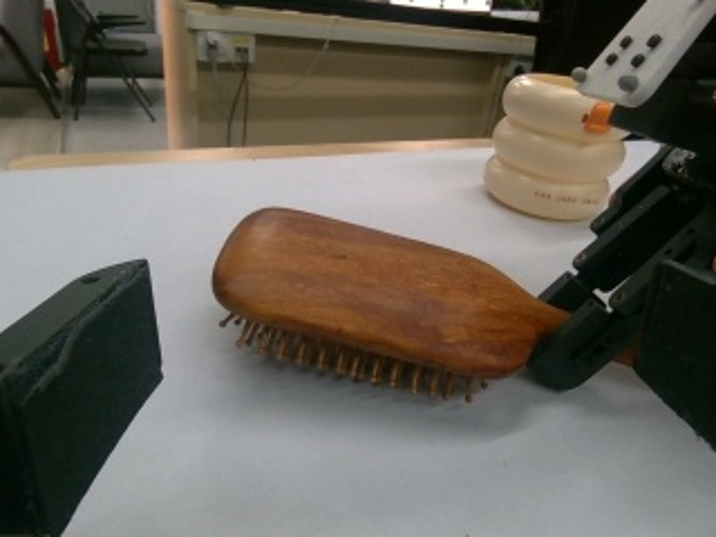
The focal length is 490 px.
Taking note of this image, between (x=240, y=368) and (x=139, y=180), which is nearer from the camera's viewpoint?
(x=240, y=368)

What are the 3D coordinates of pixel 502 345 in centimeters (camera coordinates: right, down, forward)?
(5.4, 2.9, 18.5)

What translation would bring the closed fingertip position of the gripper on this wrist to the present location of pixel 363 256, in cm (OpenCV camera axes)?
(-0.5, -0.7, 8.7)

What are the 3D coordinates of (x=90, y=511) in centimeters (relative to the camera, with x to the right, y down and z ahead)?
(-8.0, 7.3, 14.2)

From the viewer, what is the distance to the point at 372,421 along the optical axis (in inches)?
7.41

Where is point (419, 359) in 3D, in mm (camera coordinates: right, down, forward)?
(22, 33, 180)

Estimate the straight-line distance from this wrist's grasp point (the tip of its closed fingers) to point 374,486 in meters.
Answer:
0.087

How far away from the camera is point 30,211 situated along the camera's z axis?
0.995 feet

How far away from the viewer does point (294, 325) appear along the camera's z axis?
18.0 cm

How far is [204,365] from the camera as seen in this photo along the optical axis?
0.202 meters

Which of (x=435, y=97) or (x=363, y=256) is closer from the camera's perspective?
(x=363, y=256)

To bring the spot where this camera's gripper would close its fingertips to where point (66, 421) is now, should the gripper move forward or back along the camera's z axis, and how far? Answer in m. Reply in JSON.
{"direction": "back", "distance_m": 0.046}

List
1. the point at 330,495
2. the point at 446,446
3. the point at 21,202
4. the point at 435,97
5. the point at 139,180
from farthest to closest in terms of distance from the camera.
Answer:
the point at 435,97, the point at 139,180, the point at 21,202, the point at 446,446, the point at 330,495

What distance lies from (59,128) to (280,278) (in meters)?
3.180

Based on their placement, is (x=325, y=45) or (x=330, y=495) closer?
(x=330, y=495)

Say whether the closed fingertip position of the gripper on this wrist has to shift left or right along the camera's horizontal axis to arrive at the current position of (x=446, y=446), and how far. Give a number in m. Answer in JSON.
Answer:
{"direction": "right", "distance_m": 0.026}

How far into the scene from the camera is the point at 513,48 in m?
1.780

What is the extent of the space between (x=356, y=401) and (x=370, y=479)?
3.7 centimetres

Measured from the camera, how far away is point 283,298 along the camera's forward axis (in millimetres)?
180

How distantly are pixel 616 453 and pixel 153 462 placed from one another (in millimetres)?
171

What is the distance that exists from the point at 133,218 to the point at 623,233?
28.1 centimetres

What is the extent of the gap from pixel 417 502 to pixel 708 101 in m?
0.164

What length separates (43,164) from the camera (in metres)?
0.429

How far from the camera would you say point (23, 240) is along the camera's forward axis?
27.0 centimetres

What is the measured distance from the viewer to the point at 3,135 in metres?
2.549

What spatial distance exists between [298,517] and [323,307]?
0.070 meters

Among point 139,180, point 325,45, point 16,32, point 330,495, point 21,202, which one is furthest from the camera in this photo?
point 16,32
